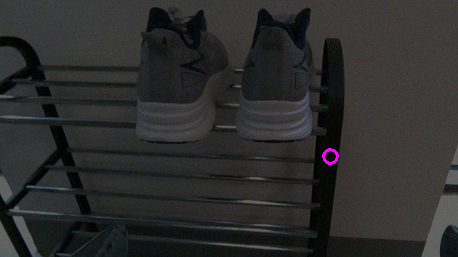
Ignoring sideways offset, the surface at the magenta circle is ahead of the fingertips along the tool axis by 0.30 m.
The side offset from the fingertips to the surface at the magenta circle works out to 0.08 m to the right.
